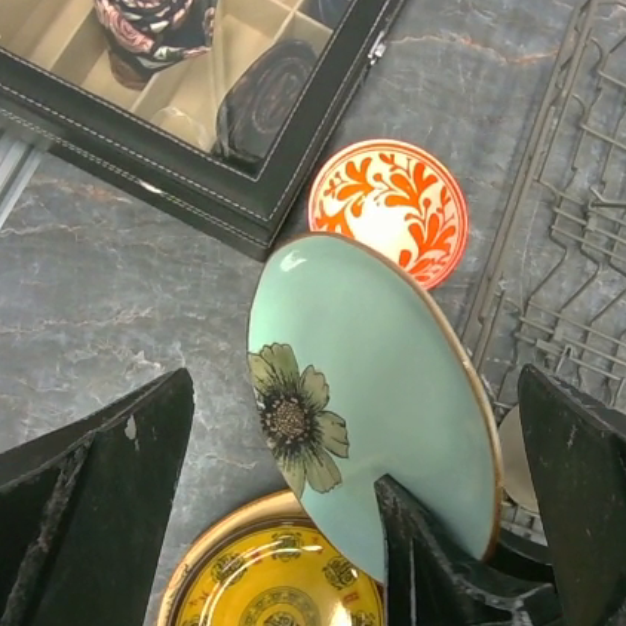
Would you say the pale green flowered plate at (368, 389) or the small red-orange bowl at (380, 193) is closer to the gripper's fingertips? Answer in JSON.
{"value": "pale green flowered plate"}

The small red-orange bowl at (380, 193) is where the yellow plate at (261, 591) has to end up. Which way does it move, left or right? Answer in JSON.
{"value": "right"}

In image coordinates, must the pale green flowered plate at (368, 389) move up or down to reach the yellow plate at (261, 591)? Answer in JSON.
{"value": "down"}

